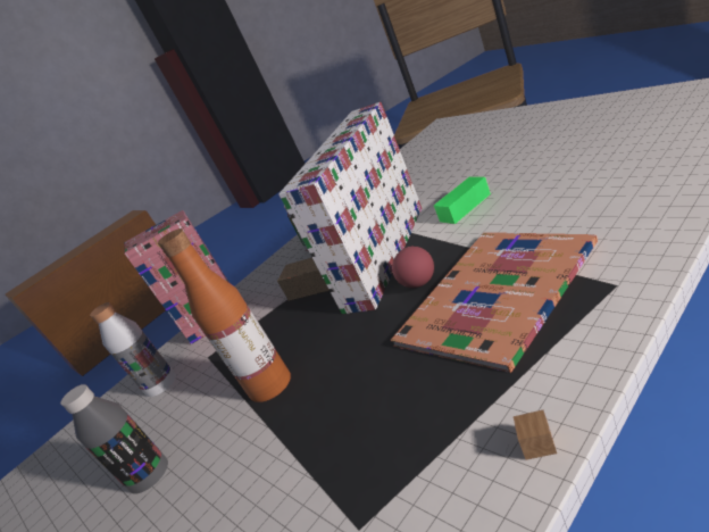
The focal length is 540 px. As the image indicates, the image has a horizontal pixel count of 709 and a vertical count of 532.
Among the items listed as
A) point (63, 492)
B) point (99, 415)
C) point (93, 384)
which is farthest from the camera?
point (93, 384)

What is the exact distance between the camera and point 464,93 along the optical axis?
1.94 m

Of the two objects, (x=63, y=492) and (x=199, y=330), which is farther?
(x=199, y=330)

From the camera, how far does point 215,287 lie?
0.61 metres

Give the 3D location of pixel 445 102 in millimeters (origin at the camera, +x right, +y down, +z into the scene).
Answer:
(324, -576, 1943)

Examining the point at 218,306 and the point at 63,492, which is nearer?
the point at 218,306

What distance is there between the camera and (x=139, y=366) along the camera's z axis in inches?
30.13

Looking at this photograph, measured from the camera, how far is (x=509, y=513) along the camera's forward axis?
16.43 inches

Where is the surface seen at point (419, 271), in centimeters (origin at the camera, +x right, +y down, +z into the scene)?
(8.6, 0.7, 71.1)

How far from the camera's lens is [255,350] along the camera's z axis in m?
0.64

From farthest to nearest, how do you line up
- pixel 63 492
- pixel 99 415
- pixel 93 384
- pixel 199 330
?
pixel 93 384
pixel 199 330
pixel 63 492
pixel 99 415

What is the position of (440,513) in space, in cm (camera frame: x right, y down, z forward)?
(7.2, 20.6, 44.2)

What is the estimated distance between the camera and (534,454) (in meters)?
0.45

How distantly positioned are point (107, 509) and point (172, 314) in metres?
0.31

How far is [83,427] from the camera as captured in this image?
57.7cm

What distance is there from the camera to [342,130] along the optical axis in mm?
812

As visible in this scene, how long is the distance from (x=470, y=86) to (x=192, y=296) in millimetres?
1645

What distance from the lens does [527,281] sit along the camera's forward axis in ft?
2.10

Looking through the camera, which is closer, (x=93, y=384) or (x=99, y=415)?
(x=99, y=415)

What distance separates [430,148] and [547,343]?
721mm

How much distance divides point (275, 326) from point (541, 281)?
39.2 centimetres

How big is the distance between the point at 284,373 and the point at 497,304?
275 millimetres

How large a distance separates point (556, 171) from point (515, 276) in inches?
11.51
